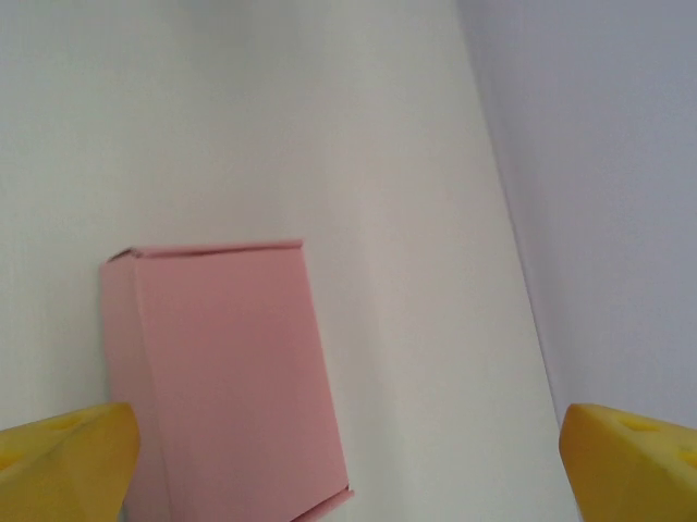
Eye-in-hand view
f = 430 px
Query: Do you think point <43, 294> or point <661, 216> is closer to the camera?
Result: Point <43, 294>, it seems.
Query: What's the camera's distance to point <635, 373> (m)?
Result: Point <635, 373> sits about 0.541 m away.
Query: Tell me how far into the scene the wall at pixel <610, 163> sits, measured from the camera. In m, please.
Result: Maybe 0.551 m.
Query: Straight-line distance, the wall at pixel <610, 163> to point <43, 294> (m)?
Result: Estimated: 0.616 m.
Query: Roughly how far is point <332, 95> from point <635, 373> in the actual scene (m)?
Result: They're about 0.509 m apart.
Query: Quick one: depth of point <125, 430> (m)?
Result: The depth is 0.089 m.
